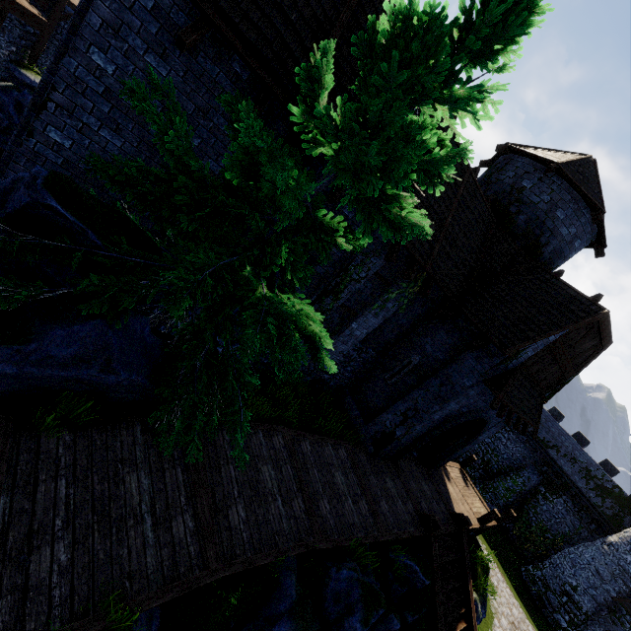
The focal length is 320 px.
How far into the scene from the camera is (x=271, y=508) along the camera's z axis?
6.82 metres

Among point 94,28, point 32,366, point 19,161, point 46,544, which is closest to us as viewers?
point 32,366

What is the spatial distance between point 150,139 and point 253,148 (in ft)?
13.1

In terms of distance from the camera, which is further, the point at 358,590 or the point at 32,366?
the point at 358,590

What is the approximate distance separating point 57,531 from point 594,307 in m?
14.3

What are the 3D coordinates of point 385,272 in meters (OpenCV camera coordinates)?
(2.25, -1.37, 10.08)

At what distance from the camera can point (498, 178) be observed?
43.1ft

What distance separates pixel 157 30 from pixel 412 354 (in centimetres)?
1138

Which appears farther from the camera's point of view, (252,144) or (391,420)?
(391,420)

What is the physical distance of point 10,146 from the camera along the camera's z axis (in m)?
5.81

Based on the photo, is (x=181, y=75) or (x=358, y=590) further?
(x=358, y=590)

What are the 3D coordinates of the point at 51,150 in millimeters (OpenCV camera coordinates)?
(-4663, -2920, 5578)

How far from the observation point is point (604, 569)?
22969mm

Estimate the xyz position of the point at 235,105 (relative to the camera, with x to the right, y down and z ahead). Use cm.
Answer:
(-111, -292, 437)

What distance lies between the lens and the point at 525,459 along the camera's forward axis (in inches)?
1241

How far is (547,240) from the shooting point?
12.4 metres

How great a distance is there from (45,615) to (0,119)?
13.0 metres

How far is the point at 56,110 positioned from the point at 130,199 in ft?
10.6

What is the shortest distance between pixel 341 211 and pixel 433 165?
3.71 m

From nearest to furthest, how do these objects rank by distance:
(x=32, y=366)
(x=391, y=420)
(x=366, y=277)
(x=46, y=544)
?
(x=32, y=366) → (x=46, y=544) → (x=366, y=277) → (x=391, y=420)

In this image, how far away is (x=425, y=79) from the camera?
11.8 ft

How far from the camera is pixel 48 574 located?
3.80 m

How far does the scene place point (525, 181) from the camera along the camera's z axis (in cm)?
1240
